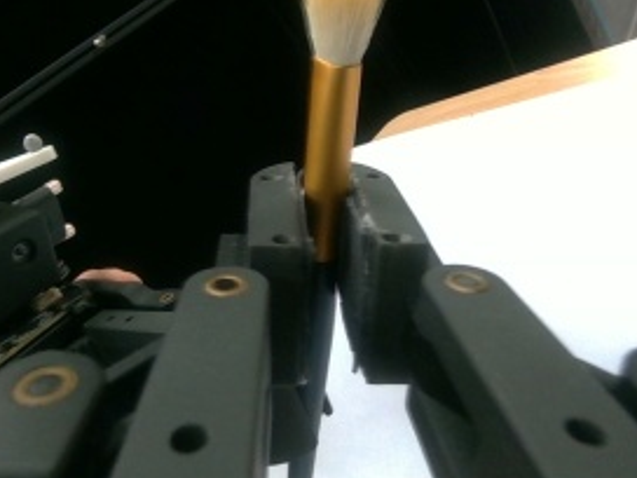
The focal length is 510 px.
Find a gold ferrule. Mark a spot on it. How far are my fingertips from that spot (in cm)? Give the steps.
Where the fingertips would meet: pixel (320, 252), depth ≈ 11.2 cm
Gold ferrule: pixel (333, 92), depth ≈ 9.7 cm
Forward = object depth - fingertip depth = 9.7 - 11.2 = -1.5 cm
Right of the fingertips ≈ 0.1 cm
Down from the fingertips ≈ -3.1 cm
Total distance = √(forward² + right² + down²) = √((-1.5)² + 0.1² + (-3.1)²) = 3.4 cm
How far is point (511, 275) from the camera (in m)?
0.269
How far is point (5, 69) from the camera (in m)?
1.074
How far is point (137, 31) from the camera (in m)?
1.177
